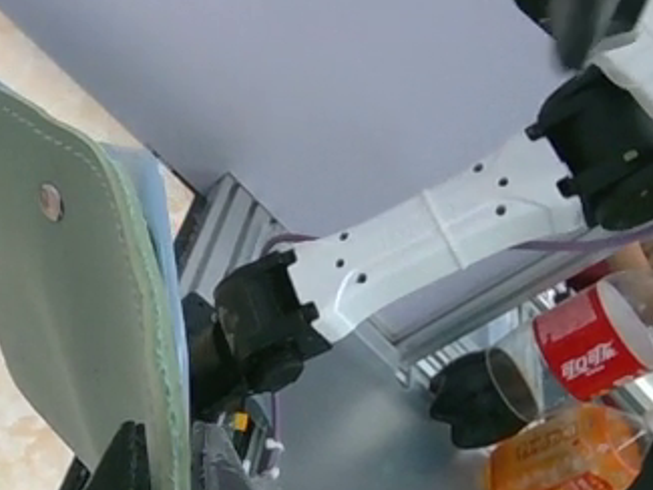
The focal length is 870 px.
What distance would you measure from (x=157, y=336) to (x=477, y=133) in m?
0.81

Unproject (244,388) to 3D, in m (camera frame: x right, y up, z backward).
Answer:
(-0.064, -0.110, -0.657)

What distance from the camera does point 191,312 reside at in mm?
745

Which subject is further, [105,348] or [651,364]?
[651,364]

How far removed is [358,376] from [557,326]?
20.8 cm

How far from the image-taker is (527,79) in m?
0.87

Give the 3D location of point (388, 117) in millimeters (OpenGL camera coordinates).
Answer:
(57, 125, -909)

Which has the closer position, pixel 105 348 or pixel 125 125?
pixel 105 348

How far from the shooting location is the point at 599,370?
0.92 metres

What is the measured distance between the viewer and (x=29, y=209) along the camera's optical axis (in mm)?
152

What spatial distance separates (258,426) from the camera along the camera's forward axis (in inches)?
29.90

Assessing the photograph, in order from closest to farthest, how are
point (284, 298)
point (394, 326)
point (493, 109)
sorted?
point (284, 298) → point (493, 109) → point (394, 326)

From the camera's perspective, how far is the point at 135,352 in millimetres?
128

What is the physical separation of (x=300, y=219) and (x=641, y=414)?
0.43 meters

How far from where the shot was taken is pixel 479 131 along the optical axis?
35.71 inches

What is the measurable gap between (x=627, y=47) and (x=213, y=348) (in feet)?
1.13

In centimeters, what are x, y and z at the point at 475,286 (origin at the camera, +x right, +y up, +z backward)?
(15.8, -4.8, -99.6)

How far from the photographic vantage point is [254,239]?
934 millimetres

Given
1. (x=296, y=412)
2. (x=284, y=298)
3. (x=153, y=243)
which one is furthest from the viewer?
(x=296, y=412)

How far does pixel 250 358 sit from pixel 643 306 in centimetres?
48.2

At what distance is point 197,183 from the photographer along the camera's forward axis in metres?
0.97

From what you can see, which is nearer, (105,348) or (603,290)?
(105,348)

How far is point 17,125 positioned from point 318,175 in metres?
0.81
